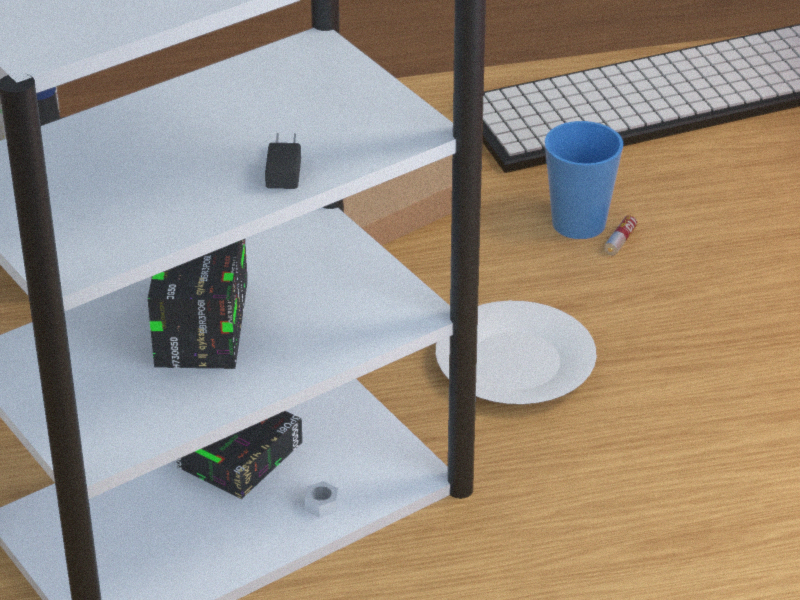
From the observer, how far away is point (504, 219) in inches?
82.23

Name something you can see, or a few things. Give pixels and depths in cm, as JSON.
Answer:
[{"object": "box", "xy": [245, 454], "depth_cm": 176.7}, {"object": "plate", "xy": [527, 352], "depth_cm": 192.5}]

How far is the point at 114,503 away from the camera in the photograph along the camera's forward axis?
1.76 metres

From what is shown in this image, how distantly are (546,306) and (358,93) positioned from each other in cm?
41.6

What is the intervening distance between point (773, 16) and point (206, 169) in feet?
9.01

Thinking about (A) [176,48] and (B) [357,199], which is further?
(A) [176,48]

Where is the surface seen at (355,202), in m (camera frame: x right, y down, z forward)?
(-0.043, -0.093, 2.053)

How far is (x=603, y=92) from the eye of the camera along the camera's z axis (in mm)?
2233

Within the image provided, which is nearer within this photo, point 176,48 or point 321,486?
point 321,486

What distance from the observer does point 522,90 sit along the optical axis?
2236 millimetres

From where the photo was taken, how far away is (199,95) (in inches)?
63.42

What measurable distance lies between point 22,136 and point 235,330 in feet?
1.13

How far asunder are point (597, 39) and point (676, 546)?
241.0 centimetres

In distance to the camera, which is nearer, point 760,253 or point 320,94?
point 320,94

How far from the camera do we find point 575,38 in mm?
4047

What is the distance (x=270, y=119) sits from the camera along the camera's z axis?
1.58m

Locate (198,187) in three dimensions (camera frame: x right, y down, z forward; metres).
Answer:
(-0.143, -0.080, 1.518)

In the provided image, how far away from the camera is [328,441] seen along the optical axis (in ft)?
5.98
